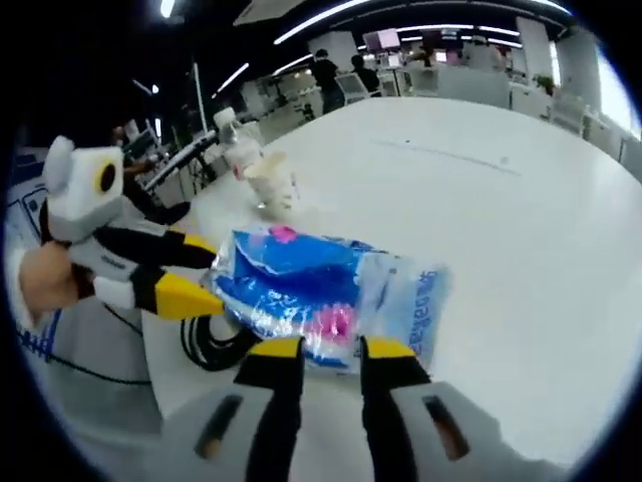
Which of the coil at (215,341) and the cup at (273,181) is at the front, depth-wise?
coil
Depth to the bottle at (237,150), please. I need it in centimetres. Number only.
26.6
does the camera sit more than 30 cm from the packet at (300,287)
no
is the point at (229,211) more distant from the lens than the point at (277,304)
yes
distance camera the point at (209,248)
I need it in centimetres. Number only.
16.8
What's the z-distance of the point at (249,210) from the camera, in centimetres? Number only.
35.6
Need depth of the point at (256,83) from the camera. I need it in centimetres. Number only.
376.1
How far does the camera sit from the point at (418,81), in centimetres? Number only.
166.8
